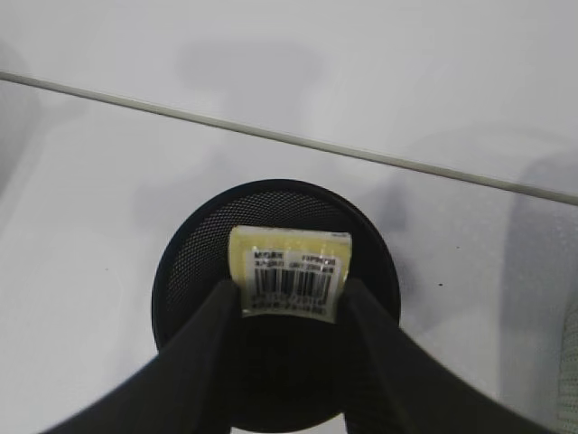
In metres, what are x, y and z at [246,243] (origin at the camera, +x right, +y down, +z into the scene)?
(-0.011, 0.011, 0.111)

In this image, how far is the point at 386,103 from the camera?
0.918ft

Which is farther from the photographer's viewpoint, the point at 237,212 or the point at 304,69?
the point at 304,69

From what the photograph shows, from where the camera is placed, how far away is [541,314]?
0.24 metres

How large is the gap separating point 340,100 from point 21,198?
0.689 ft

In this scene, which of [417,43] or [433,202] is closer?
[433,202]

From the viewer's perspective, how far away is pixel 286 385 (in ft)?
0.44

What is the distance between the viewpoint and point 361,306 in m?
0.10

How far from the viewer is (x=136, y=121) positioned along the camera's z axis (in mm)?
292

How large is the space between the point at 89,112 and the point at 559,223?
0.30 meters

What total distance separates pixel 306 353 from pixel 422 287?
0.13m

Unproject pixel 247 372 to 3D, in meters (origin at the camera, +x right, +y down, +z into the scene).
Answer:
(-0.013, 0.052, 0.134)

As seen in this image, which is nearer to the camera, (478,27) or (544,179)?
(544,179)

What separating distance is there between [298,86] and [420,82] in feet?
0.25

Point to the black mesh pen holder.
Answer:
[181,262]

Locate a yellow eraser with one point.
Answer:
[289,266]

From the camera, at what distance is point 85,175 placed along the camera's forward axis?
0.28 m

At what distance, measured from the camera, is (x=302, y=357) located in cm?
13.5

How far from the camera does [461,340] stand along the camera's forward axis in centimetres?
23.6
